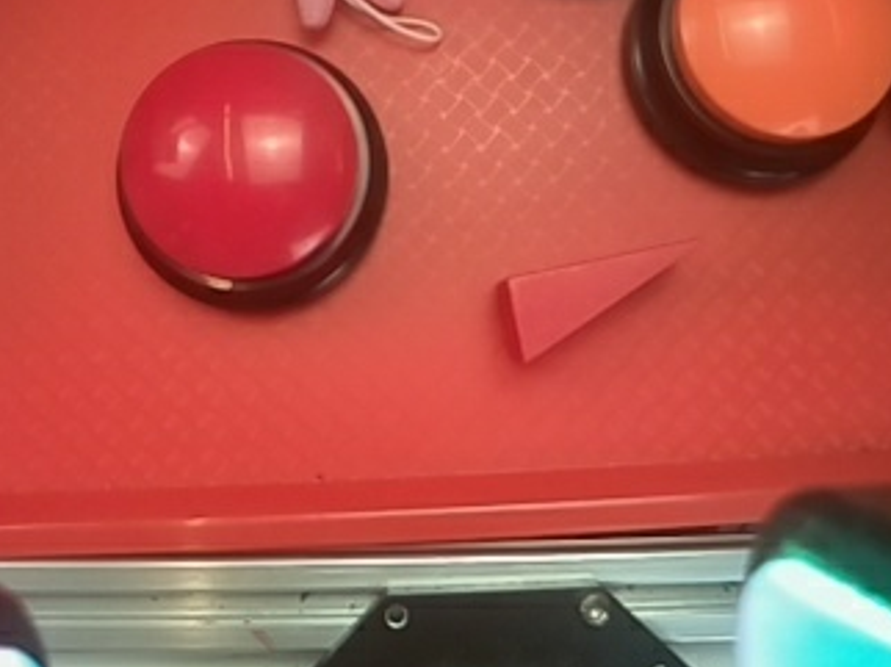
> Suppose the planner flips the frame vertically. Which side, right or left, holds the red button at pixel (x=250, y=170)?
Options: left | right
left
> Of the two upright gridlines in a rule-of-thirds overlay, which one, right or left, is closer to the red button at pixel (x=250, y=170)?
Options: left | right
left
